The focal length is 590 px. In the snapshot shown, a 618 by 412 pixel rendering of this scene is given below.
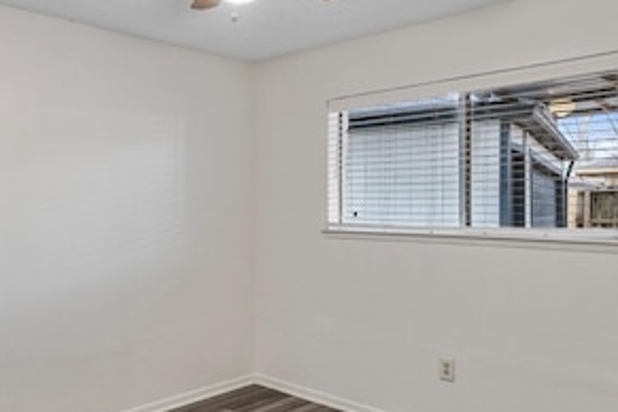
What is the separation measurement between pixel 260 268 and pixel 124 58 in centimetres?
182

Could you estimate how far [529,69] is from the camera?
127 inches

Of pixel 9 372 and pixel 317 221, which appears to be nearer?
pixel 9 372

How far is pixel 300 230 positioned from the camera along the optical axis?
13.8 ft

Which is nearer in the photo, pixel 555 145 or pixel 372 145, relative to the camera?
pixel 555 145

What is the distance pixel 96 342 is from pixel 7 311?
1.98ft

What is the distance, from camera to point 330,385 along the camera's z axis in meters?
4.05

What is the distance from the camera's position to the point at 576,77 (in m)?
3.14

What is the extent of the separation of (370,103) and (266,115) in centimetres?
90

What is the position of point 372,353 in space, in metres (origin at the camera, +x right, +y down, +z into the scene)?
(0.38, 0.94, 3.85)

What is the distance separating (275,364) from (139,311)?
1.19m

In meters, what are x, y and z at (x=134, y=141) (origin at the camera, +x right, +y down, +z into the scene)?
(-1.11, -0.41, 3.65)

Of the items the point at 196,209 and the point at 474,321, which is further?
the point at 196,209

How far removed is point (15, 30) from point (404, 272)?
8.62ft

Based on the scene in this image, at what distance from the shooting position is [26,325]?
308cm

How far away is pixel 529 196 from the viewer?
132 inches

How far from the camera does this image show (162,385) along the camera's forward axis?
12.5 ft

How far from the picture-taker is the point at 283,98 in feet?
14.2

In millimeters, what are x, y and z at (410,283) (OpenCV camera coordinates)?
(588, 469, 3683)

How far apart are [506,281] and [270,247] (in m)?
1.71

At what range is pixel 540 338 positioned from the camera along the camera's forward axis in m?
3.19
